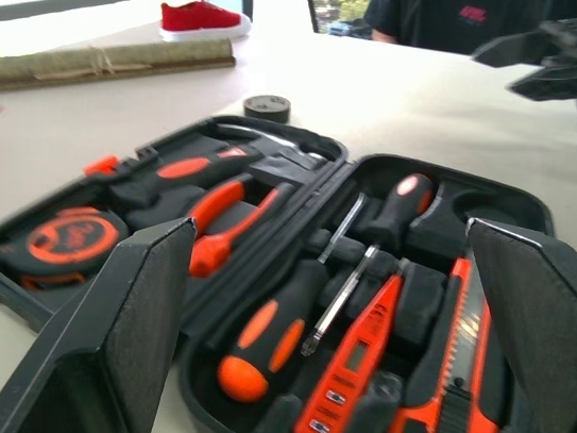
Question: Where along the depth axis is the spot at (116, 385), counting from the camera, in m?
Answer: 0.062m

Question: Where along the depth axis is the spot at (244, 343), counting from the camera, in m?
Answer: 0.188m

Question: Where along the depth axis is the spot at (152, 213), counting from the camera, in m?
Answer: 0.267m

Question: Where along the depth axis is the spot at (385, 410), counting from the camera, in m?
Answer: 0.168m

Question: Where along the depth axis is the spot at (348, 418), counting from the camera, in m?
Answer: 0.164m

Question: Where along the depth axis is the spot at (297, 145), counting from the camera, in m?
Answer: 0.356m

